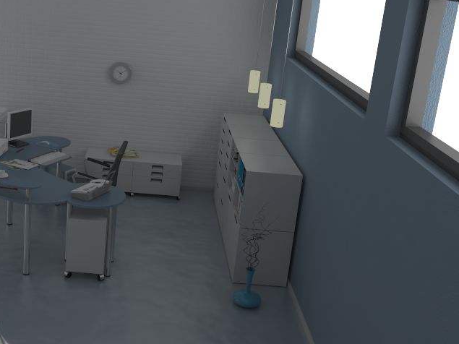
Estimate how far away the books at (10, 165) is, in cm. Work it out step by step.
Opposite edges: (0, 161), (20, 168)
Actual size ≈ 22.5 cm
Size in pixels = √((20 - 0)² + (168 - 161)²) = 21 px
Focal length ≈ 640 px
Depth = focal length × actual size / size in pixels = 640 × 22.5 / 21 = 685.7 cm
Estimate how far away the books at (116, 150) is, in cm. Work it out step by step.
Opposite edges: (107, 149), (137, 154)
Actual size ≈ 38.7 cm
Size in pixels = √((137 - 107)² + (154 - 149)²) = 30 px
Depth = focal length × actual size / size in pixels = 640 × 38.7 / 30 = 825.6 cm
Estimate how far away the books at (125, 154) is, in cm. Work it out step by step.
Opposite edges: (112, 154), (137, 154)
Actual size ≈ 32.2 cm
Size in pixels = 137 - 112 = 25 px
Depth = focal length × actual size / size in pixels = 640 × 32.2 / 25 = 824.3 cm
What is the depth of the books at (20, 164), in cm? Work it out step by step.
Opposite edges: (2, 163), (37, 164)
Actual size ≈ 37.4 cm
Size in pixels = √((37 - 2)² + (164 - 163)²) = 35 px
Depth = focal length × actual size / size in pixels = 640 × 37.4 / 35 = 683.9 cm
